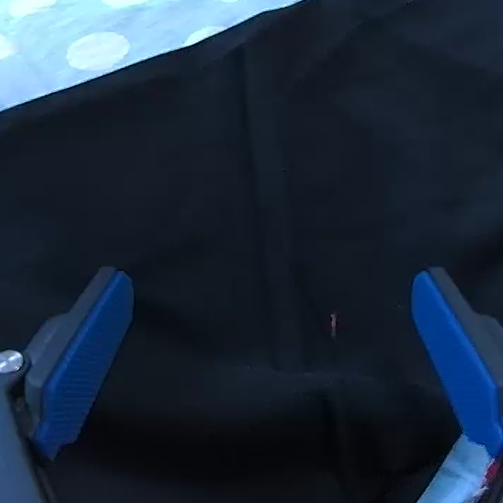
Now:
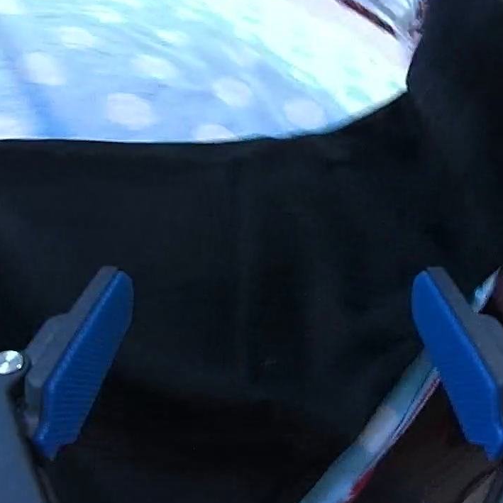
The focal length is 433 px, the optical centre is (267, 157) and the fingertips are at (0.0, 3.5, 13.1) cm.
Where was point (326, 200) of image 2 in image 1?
[373, 73]
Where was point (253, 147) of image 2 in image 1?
[252, 30]
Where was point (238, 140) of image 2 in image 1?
[228, 28]
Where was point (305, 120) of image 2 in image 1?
out of view
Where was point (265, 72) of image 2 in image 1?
out of view
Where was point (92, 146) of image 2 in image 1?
[41, 103]
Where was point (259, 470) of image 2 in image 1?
[319, 474]
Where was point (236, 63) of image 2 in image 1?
out of view
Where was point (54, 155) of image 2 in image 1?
out of view
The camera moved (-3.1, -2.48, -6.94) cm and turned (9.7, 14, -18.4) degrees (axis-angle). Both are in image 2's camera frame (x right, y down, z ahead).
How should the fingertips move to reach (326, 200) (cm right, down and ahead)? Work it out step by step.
In image 1: (373, 73)
Lens distortion: small
Corrected for the turn = (373, 73) rotated by (-9.7, -14, 18.4) degrees = (275, 167)
Disparity in x = 275 - 326 = -51 px
Pixels from centre = 275 - 267 = 8 px
Depth = (focal length · move right - pixels from centre · move ahead) / disparity = (433 · (-3.1) - 8 · (-6.94)) / (-51) = (-1342.3 - (-55.52)) / (-51) = -1286.78 / (-51) = 25.2 cm
Right of the camera = (x - centre x) · depth / focal length = (326 - 267) · 25.2 / 433 = 3.4 cm
Down from the camera = (y - centre y) · depth / focal length = (200 - 157) · 25.2 / 433 = 2.5 cm
From the fingertips = (right, down, depth) - fingertips = (3.4, 2.5, 25.2) - (0.0, 3.5, 13.1) = (3.4, -1.0, 12.1) cm
Between the fingers? no
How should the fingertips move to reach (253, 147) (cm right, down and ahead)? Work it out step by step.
In image 1: (252, 30)
Lens distortion: small
Corrected for the turn = (252, 30) rotated by (-9.7, -14, 18.4) degrees = (177, 88)
Disparity in x = 177 - 253 = -76 px
Pixels from centre = 177 - 267 = -90 px
Depth = (focal length · move right - pixels from centre · move ahead) / disparity = (433 · (-3.1) - (-90) · (-6.94)) / (-76) = (-1342.3 - 624.6) / (-76) = -1966.9 / (-76) = 25.9 cm
Right of the camera = (x - centre x) · depth / focal length = (253 - 267) · 25.9 / 433 = -0.8 cm
Down from the camera = (y - centre y) · depth / focal length = (147 - 157) · 25.9 / 433 = -0.6 cm
From the fingertips = (right, down, depth) - fingertips = (-0.8, -0.6, 25.9) - (0.0, 3.5, 13.1) = (-0.8, -4.1, 12.8) cm
Between the fingers? no
